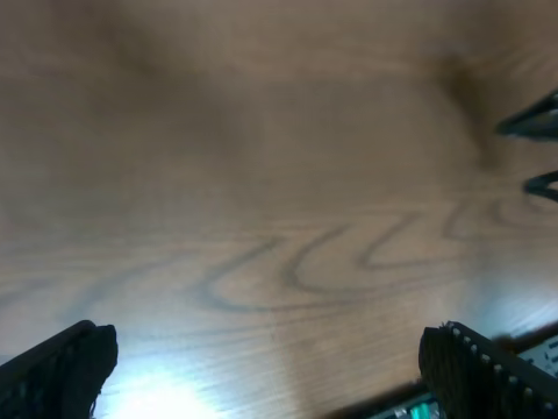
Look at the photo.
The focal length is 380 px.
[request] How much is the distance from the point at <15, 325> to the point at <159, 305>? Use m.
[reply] 0.11m
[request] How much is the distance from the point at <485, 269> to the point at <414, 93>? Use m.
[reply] 0.26m
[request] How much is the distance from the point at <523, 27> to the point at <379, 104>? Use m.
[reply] 0.34m
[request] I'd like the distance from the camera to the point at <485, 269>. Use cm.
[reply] 52cm
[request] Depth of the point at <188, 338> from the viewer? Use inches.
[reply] 14in
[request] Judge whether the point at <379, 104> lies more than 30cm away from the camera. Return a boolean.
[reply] True
